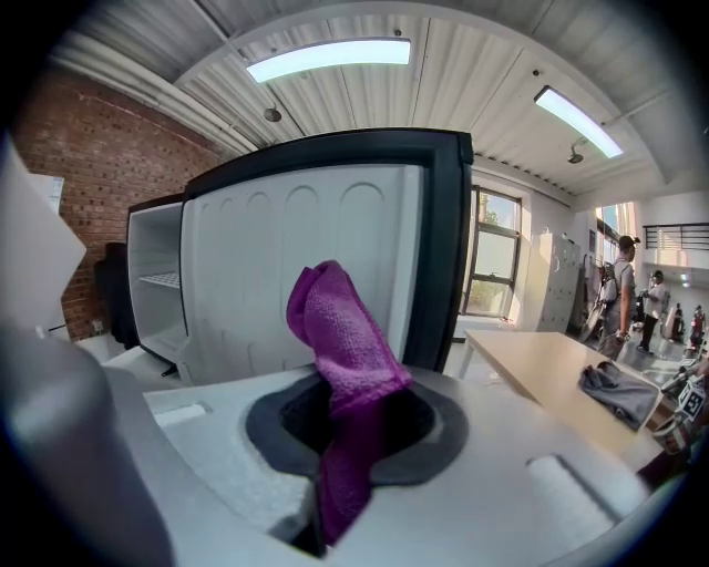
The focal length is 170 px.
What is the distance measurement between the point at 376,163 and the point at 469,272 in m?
2.904

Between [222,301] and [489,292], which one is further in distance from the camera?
[489,292]

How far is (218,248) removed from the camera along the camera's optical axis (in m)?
0.185

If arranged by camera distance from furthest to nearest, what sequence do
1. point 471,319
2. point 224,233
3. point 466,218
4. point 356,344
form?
1. point 471,319
2. point 224,233
3. point 466,218
4. point 356,344

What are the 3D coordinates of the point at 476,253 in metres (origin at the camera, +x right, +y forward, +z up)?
(1.915, 2.366, 0.451)

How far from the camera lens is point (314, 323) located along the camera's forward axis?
9.2cm

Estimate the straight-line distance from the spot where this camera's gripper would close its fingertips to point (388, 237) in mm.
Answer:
96

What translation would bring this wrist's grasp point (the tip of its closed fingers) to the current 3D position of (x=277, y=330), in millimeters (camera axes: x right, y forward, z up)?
(-84, 67, -3)

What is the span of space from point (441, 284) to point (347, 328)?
0.083 meters

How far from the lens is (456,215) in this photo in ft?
0.365

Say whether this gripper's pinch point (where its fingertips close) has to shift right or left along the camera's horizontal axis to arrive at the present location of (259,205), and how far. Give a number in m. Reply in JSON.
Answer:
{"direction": "left", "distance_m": 0.100}

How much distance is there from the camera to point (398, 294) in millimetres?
129

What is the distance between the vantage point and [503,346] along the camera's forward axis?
736mm

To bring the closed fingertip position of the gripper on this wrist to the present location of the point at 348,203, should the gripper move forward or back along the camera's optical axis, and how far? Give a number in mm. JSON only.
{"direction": "forward", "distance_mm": 28}

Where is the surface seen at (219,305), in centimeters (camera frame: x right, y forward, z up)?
(-19.8, 19.8, -3.5)

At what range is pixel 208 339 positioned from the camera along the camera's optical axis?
8.62 inches

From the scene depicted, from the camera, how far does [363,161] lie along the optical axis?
0.124 m

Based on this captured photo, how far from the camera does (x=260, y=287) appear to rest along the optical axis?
0.565 feet

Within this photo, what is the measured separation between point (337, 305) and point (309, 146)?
0.475 ft

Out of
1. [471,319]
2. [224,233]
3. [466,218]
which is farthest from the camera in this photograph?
[471,319]

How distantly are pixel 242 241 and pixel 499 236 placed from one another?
3.332m

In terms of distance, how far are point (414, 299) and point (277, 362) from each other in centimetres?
17.5

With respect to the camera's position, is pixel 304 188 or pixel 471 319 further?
pixel 471 319

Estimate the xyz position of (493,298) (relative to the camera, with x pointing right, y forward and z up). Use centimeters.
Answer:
(233.8, 243.8, -30.5)

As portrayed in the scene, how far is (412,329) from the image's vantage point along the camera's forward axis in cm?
13.2

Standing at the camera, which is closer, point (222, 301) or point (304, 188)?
point (304, 188)

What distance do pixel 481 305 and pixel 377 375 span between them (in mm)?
3210
